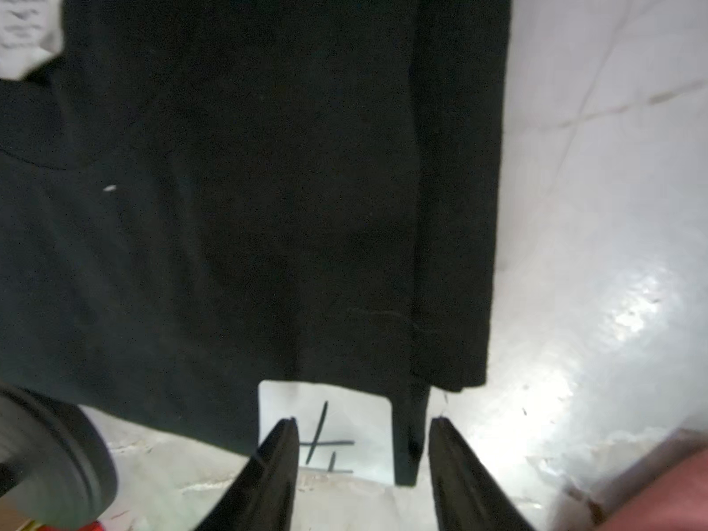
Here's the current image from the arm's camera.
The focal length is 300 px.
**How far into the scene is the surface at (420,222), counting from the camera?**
8.0 cm

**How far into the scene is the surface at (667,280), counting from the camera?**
7.9 cm

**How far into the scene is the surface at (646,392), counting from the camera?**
8.9 cm

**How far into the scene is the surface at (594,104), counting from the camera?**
7.4 cm

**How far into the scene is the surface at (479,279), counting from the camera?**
8.3 cm

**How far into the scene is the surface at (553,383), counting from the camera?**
9.7 cm

